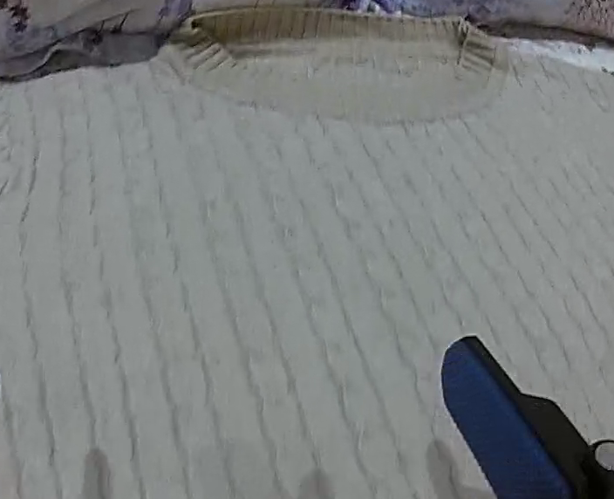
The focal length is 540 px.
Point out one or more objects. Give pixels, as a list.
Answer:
- beige cable-knit sweater [243,257]

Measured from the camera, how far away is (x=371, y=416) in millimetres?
181

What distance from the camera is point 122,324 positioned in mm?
190

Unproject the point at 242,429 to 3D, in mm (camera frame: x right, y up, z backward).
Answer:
(-20, -60, -171)

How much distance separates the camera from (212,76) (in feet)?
0.951

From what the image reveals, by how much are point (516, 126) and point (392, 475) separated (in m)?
0.226

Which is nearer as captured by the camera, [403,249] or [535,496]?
[535,496]

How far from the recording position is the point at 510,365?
0.200 m

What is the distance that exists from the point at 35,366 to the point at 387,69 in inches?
10.43

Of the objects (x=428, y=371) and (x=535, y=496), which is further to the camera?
(x=428, y=371)

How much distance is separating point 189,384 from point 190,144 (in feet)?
0.414

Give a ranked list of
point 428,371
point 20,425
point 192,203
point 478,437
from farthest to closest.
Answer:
point 192,203 → point 428,371 → point 20,425 → point 478,437

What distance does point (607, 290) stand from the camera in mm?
232

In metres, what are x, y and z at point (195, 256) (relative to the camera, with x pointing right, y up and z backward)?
(-0.045, -0.003, -0.214)

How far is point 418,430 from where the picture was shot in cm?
17.9

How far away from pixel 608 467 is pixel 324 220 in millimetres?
176

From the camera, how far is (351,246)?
22.9 cm

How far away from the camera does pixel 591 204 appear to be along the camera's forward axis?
0.271 meters
